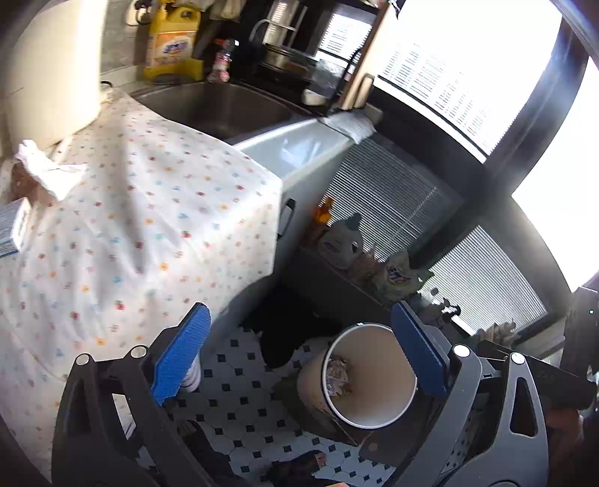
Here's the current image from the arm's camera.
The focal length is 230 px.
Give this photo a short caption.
Gripper above a kitchen floor
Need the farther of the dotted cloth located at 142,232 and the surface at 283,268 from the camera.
the surface at 283,268
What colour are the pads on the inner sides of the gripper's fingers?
The pads are blue.
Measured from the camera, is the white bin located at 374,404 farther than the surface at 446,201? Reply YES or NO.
NO
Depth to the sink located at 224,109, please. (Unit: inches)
21.3 inches
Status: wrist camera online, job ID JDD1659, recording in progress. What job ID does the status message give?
The job ID is JDD1659.
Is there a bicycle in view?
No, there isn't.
